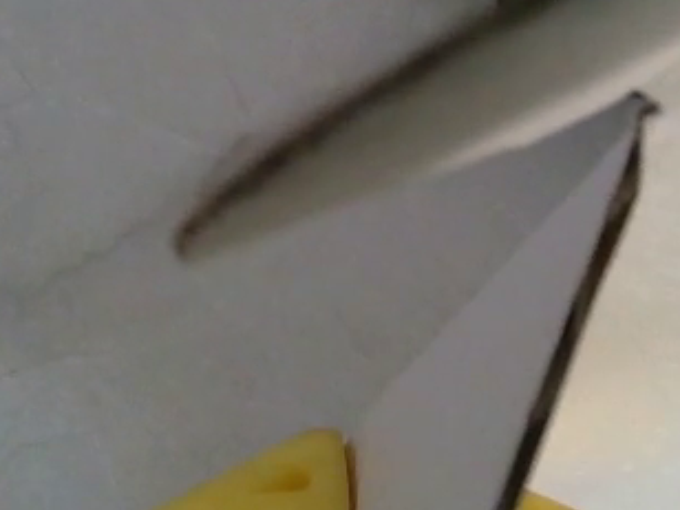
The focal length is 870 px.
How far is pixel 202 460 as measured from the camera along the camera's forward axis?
0.183m

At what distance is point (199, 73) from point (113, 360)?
66 mm

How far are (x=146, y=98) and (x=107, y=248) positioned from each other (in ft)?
0.114

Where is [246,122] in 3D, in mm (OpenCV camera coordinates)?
(-21, -30, 196)

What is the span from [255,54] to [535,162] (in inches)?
2.88

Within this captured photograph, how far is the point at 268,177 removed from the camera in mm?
195

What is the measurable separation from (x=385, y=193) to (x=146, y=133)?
0.179ft

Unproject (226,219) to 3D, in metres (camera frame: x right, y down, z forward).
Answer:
(-0.025, -0.008, 0.192)

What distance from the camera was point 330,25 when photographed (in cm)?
20.5

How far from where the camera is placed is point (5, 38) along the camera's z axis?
18.7cm

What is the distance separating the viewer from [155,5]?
0.196 m

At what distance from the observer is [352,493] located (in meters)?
0.080

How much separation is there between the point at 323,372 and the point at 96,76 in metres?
0.082

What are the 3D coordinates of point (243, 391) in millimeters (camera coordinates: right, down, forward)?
(-20, 28, 187)

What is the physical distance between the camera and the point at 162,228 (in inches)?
7.42

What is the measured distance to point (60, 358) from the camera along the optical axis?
179mm

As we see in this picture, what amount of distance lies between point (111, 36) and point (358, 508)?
14.5 centimetres

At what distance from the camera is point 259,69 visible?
0.654 ft
